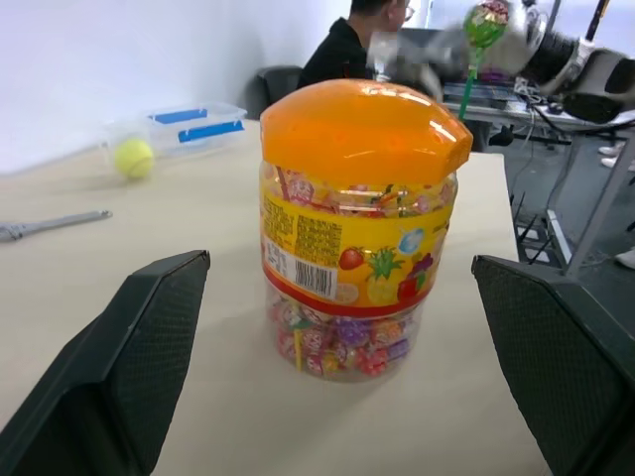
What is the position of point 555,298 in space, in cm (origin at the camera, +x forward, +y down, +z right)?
(7.0, 1.1, 4.3)

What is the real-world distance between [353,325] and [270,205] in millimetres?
90

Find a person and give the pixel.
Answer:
[349, 45]

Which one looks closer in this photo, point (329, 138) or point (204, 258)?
point (204, 258)

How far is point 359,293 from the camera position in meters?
0.225

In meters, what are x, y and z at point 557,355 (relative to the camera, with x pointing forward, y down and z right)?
(0.068, 0.021, 0.043)

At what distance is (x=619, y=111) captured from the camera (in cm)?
39.2

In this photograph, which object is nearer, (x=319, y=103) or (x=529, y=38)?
(x=319, y=103)

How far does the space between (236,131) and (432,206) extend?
0.642m

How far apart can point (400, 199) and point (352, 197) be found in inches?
0.98

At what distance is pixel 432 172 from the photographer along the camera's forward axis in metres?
0.198

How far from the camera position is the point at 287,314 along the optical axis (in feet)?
0.853

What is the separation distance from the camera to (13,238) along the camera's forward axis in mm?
401

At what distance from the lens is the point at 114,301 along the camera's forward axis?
6.9 centimetres

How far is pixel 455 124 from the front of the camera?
0.701 feet

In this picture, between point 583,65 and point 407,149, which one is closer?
point 407,149

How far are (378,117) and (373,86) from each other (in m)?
0.035

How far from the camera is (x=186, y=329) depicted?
0.082 meters
